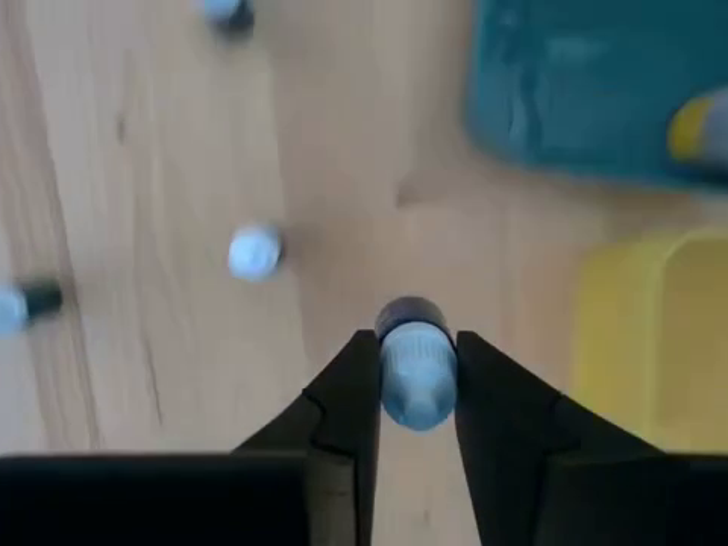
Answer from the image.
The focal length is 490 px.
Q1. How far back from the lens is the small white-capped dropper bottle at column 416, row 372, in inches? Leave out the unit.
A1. 3.5

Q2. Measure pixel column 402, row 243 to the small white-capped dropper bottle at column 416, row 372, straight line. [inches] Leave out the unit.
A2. 5.1

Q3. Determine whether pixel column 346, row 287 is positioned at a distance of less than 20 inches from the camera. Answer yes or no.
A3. Yes.

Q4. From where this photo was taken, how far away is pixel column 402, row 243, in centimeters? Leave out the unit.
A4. 21.6

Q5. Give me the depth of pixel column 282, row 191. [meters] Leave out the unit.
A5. 0.212

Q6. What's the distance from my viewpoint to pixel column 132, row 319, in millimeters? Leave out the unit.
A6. 215

